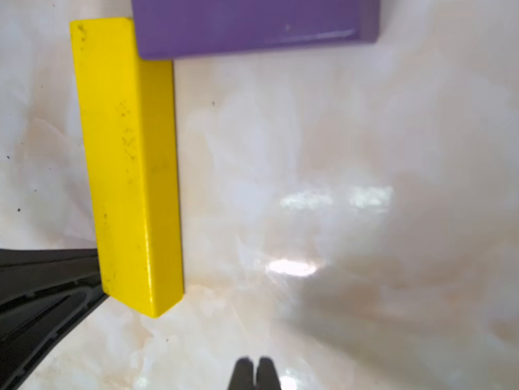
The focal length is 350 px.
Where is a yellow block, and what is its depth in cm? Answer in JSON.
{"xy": [124, 85], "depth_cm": 10.0}
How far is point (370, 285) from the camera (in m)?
0.090
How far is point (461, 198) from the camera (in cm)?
7.4
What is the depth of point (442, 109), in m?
0.072
